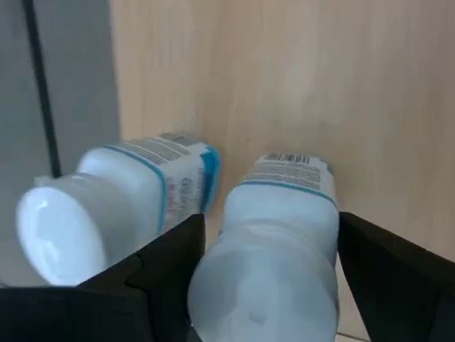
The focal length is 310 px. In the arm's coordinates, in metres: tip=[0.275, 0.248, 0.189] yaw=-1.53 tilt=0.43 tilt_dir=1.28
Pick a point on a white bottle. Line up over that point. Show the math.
White bottle: at (100, 210)
Where the gripper would land: (270, 228)
Error right in the image ~ -0.046 m
Error up in the image ~ 0.011 m
Image right, in the arm's axes = (cos(yaw), sin(yaw)) = (cos(-1.53), sin(-1.53)) = (0.041, -0.999)
Image up, in the arm's axes = (-sin(yaw), cos(yaw)) = (0.999, 0.041)
Move = error right * image right + error up * image up = -0.046 * (0.041, -0.999) + 0.011 * (0.999, 0.041) = (0.009, 0.046) m
Goal = tip + move = (0.275, 0.248) + (0.009, 0.046) = (0.284, 0.294) m
Length of the move = sqrt(0.009**2 + 0.046**2) = 0.047 m
Lined up already (within 0.02 m)? 0.047 >= 0.02, so no
